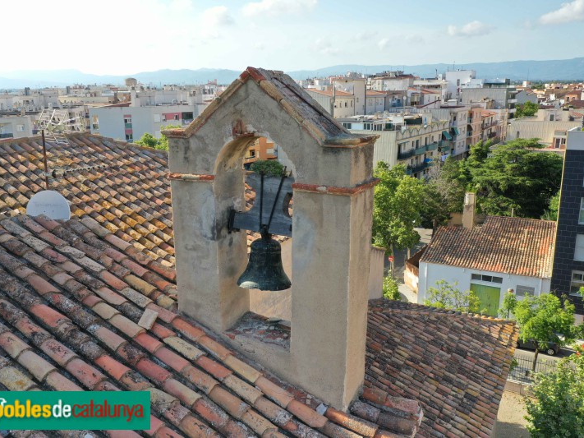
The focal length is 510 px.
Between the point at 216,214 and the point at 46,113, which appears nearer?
the point at 216,214

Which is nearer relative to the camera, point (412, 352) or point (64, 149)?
point (412, 352)

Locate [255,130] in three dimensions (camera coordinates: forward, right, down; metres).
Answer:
(4.71, -0.35, -0.83)

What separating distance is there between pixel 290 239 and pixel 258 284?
4.11 meters

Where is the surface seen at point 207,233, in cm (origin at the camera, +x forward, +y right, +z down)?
(517, -87, 15)

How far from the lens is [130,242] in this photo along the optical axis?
6.88m

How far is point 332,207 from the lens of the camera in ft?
14.6

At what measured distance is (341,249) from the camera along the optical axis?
14.7 feet

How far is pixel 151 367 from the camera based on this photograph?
15.1 feet

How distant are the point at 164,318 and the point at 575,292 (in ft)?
86.4

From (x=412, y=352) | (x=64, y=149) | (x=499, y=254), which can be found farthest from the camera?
(x=499, y=254)

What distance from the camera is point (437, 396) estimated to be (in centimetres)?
669

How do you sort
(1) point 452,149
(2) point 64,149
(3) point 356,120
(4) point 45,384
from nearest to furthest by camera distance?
1. (4) point 45,384
2. (2) point 64,149
3. (3) point 356,120
4. (1) point 452,149

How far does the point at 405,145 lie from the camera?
5492 cm

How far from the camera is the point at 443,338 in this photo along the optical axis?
29.1 ft

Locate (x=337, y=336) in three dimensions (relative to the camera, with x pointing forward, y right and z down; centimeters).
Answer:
(465, 42, 108)

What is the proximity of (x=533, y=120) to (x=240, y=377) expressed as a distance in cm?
6315

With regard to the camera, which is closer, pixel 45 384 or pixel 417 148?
pixel 45 384

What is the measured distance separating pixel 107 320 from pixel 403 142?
171 feet

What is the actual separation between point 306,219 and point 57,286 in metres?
2.71

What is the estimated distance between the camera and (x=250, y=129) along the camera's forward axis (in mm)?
4733

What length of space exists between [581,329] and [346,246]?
759 inches

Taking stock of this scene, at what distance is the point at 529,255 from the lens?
2737cm
